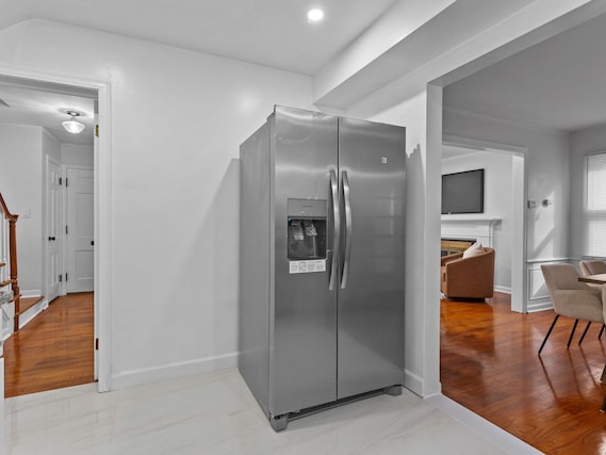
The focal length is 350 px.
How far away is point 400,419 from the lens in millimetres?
2190

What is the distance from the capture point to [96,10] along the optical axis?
226 centimetres

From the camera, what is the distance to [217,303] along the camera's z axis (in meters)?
2.91

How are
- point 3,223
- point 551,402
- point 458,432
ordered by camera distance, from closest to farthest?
point 458,432
point 551,402
point 3,223

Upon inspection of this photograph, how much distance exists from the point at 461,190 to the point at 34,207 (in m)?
7.31

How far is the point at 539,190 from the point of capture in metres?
5.06

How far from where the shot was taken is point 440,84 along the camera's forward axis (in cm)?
251

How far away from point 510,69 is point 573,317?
2323 mm

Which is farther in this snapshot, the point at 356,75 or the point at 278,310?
the point at 356,75

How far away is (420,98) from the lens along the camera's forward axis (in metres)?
2.51

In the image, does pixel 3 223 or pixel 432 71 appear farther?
pixel 3 223

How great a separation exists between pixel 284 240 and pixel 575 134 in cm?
547

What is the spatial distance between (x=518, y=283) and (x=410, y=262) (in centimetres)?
335

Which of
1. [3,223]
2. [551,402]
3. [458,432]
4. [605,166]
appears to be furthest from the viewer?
[605,166]

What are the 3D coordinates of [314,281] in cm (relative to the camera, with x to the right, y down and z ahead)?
(8, 35, 221)

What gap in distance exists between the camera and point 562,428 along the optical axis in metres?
2.10

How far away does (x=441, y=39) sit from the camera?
7.00ft

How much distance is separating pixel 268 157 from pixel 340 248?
75cm

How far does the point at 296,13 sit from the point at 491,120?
3384mm

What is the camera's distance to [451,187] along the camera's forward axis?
7.05 m

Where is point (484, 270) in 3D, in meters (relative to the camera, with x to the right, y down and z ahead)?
(2.84, 0.67, 5.41)

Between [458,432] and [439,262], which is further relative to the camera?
[439,262]

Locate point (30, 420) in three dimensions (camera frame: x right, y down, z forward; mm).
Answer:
(-1694, 1198, 2155)
